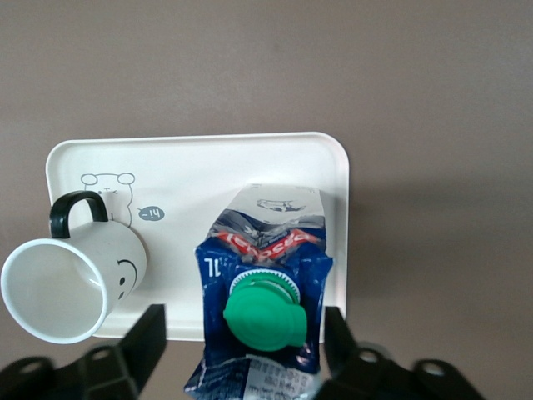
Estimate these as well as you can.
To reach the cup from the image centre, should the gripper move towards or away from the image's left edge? Towards.
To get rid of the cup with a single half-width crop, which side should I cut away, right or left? Left.
